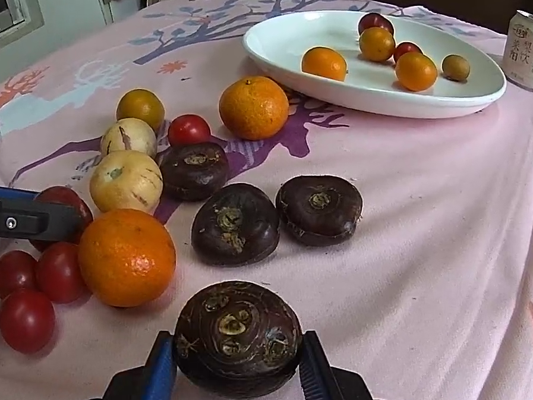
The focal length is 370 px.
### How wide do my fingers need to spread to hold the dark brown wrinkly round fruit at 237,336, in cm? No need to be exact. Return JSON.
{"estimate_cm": 4}

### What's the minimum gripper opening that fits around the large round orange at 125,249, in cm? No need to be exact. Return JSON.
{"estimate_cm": 4}

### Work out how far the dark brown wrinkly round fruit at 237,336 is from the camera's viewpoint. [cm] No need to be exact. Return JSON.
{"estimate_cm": 11}

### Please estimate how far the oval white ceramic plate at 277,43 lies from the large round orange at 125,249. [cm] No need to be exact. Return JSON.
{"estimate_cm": 30}

